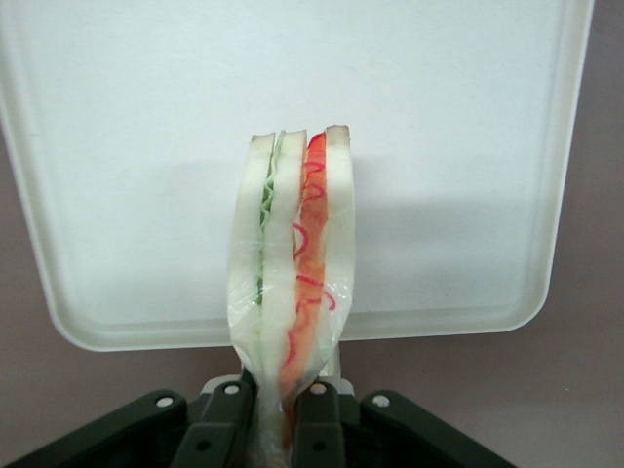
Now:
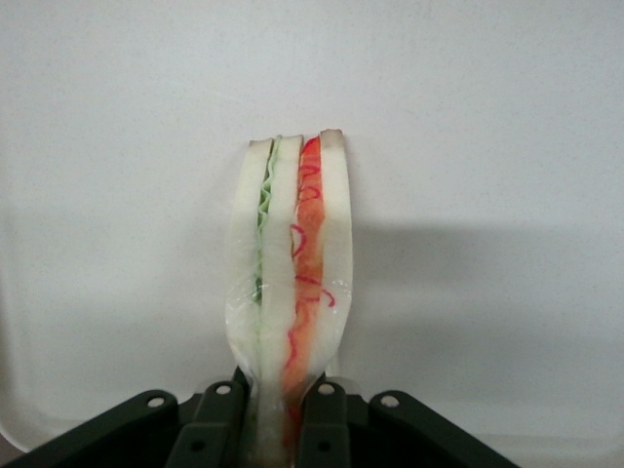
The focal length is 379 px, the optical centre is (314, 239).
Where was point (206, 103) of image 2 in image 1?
[197, 70]
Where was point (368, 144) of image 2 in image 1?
[320, 95]
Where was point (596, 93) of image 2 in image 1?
[482, 48]
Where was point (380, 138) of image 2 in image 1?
[329, 90]
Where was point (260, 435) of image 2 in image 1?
moved
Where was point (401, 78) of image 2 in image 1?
[341, 43]
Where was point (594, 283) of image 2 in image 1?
[492, 190]
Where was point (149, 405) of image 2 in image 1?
on the gripper
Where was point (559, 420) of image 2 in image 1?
[475, 294]
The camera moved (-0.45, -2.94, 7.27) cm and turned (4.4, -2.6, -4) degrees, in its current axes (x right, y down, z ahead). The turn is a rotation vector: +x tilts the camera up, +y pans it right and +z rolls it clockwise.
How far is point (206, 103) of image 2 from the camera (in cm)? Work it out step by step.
Match in image 1: (197, 70)
Lens distortion: small
Without the rotation = (197, 70) rotated by (-4.4, 2.6, 4) degrees = (229, 99)
Shift in x = 229 - 206 = 23 px
Pixels from centre = 229 - 314 = -85 px
Depth = (focal length × move right - pixels from centre × move ahead) / shift = (379 × (-0.45) - (-85) × 7.27) / 23 = (-170.55 - (-617.95)) / 23 = 447.4 / 23 = 19.5 cm
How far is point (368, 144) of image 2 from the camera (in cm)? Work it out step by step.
Match in image 1: (320, 95)
Lens distortion: small
Without the rotation = (320, 95) rotated by (-4.4, 2.6, 4) degrees = (346, 128)
Shift in x = 346 - 368 = -22 px
Pixels from centre = 346 - 314 = 32 px
Depth = (focal length × move right - pixels from centre × move ahead) / shift = (379 × (-0.45) - 32 × 7.27) / (-22) = (-170.55 - 232.64) / (-22) = -403.19 / (-22) = 18.3 cm
